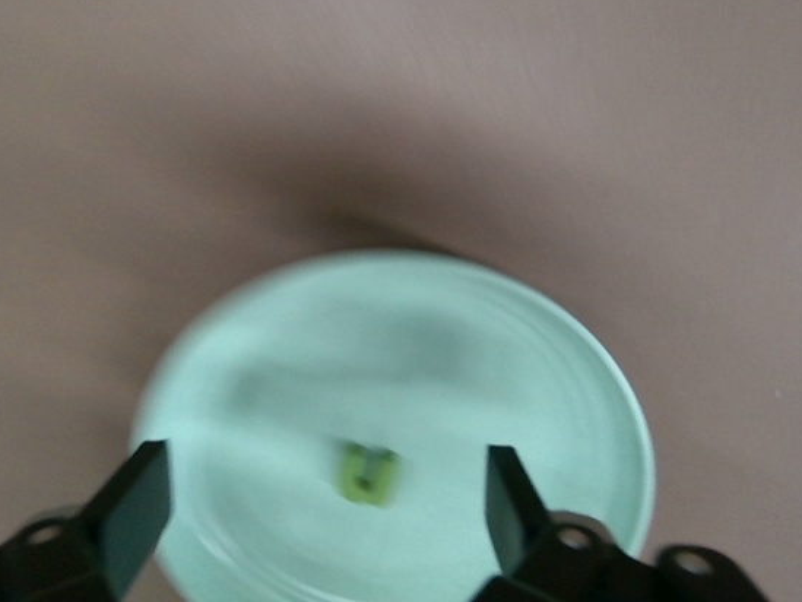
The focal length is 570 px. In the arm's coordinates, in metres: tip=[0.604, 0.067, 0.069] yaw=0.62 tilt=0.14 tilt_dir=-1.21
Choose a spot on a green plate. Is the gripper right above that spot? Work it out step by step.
Green plate: pixel (358, 374)
Spot straight below the gripper: (347, 362)
Error right in the picture ≈ 0.005 m
Error up in the picture ≈ -0.005 m
Picture right, in the arm's axes = (cos(yaw), sin(yaw)) = (cos(0.62), sin(0.62)) = (0.814, 0.581)
Picture up, in the arm's axes = (-sin(yaw), cos(yaw)) = (-0.581, 0.814)
Move = error right · picture right + error up · picture up = 0.005 · (0.814, 0.581) + (-0.005) · (-0.581, 0.814) = (0.007, -0.001) m
Target = tip + move = (0.604, 0.067) + (0.007, -0.001) = (0.611, 0.066) m
Distance to move = √(0.007² + (-0.001)²) = 0.007 m
Lined up (within 0.02 m)? 0.007 < 0.02, so yes
